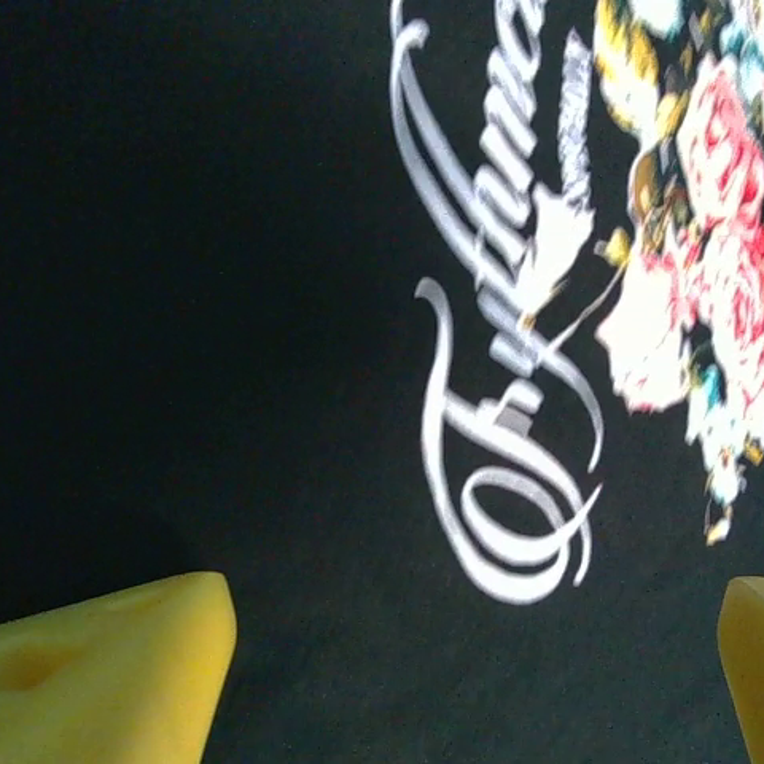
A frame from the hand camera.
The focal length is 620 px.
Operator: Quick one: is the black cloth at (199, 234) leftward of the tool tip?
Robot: Yep
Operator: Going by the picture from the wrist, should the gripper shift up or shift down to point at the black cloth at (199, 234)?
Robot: Up, in the camera frame.
